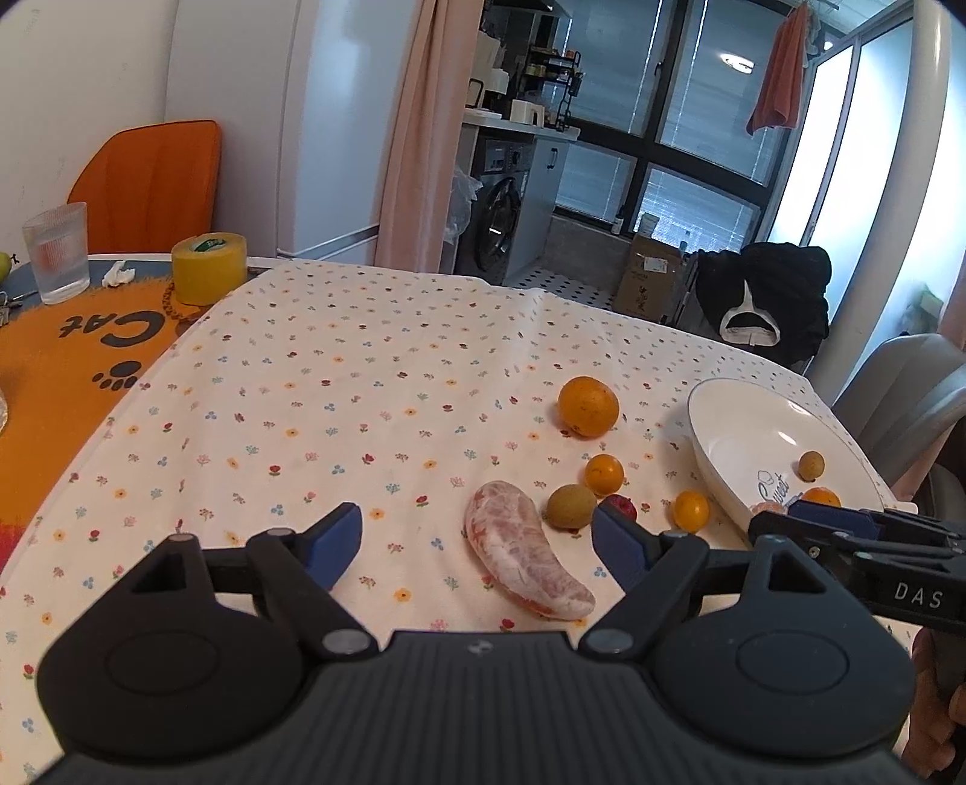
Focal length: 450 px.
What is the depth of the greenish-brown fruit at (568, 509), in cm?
25.1
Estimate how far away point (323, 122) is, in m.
0.756
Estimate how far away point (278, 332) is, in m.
0.347
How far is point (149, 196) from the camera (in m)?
0.730
